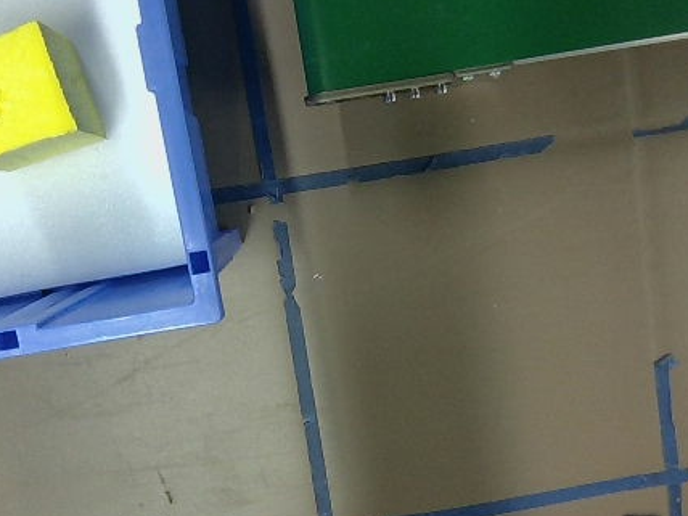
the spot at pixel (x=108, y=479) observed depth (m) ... 0.493
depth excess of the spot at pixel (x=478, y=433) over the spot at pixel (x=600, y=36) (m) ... 0.100
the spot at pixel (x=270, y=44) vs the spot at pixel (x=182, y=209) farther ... spot at pixel (x=270, y=44)
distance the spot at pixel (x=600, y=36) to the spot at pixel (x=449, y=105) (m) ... 0.103
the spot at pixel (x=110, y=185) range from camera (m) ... 0.447
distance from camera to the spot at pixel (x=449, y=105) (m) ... 0.471
